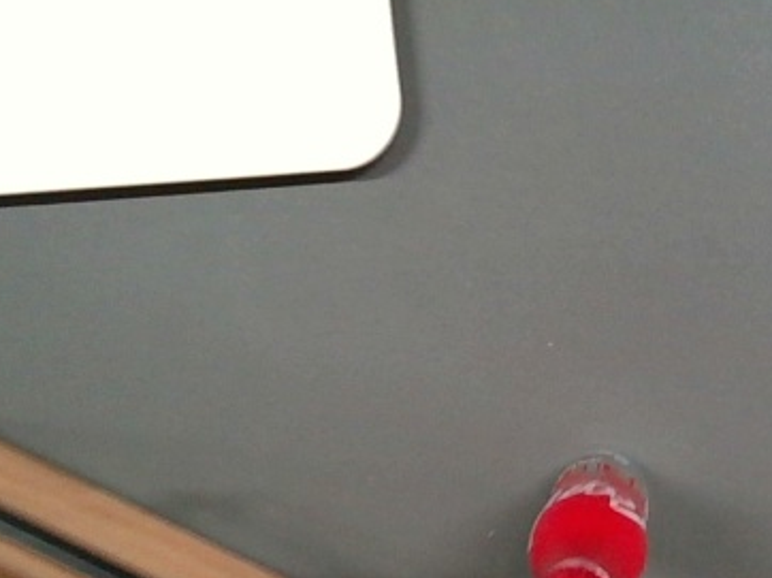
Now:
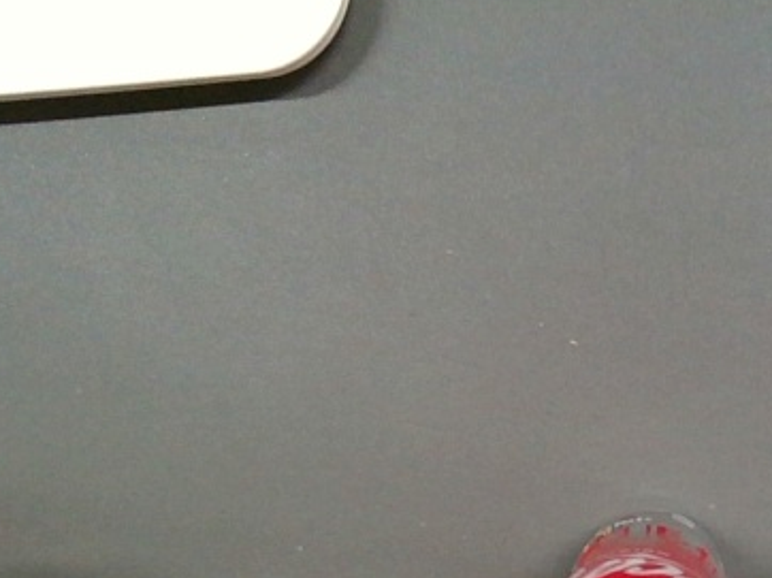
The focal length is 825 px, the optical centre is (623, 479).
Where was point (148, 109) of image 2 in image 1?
[259, 186]
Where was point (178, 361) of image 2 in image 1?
[284, 356]
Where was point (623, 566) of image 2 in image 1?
[583, 489]
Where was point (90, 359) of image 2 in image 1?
[224, 354]
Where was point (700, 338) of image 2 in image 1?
[631, 341]
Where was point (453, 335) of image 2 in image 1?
[469, 339]
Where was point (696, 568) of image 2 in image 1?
[626, 490]
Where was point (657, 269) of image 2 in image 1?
[603, 297]
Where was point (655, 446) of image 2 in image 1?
[603, 411]
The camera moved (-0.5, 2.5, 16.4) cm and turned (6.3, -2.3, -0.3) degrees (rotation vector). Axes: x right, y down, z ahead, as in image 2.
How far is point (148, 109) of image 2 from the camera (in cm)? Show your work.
Match in image 1: (259, 186)
Lens distortion: small
Corrected for the turn = (259, 186) rotated by (-6.3, 2.3, 0.3) degrees = (310, 287)
Disparity in y = 287 − 109 = 178 px
Pixels from centre = 287 − 479 = -192 px
Depth = (focal length × move down − pixels from centre × move ahead) ÷ disparity = (825 × 2.5 − (-192) × 16.4) ÷ 178 = (2062.5 − (-3148.8)) ÷ 178 = 5211.3 ÷ 178 = 29.3 cm
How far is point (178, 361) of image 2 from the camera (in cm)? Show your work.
Match in image 1: (284, 356)
Lens distortion: small
Corrected for the turn = (284, 356) rotated by (-6.3, 2.3, 0.3) degrees = (326, 447)
Disparity in x = 326 − 178 = 148 px
Pixels from centre = 326 − 623 = -297 px
Depth = (focal length × move right − pixels from centre × move ahead) ÷ disparity = (825 × (-0.5) − (-297) × 16.4) ÷ 148 = (-412.5 − (-4870.8)) ÷ 148 = 4458.3 ÷ 148 = 30.1 cm
